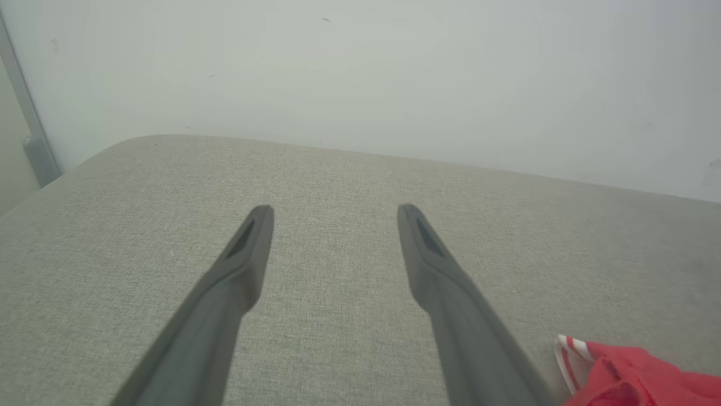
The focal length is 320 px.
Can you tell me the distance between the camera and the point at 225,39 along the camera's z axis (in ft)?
1.779

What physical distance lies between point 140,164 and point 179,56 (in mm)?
302

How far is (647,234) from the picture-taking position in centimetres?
37.3

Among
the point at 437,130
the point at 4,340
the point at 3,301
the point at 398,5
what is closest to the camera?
the point at 4,340

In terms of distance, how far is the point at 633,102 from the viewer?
59.0 centimetres

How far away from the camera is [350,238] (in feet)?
0.980

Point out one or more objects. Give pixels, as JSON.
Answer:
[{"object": "garment", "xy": [650, 388]}]

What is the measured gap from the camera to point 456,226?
336 millimetres

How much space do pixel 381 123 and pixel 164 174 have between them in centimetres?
39.9

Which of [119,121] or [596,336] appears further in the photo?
[119,121]

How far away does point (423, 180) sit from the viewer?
1.370ft

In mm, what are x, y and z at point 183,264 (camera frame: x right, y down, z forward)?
(-142, 49, 247)

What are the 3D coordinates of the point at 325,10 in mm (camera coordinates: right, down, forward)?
(-59, -324, 515)

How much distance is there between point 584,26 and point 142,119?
85.5 centimetres

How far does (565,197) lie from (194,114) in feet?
2.189

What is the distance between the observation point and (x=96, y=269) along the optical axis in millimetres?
234

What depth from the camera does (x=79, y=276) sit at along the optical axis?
0.746 feet

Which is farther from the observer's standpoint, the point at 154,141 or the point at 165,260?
the point at 154,141
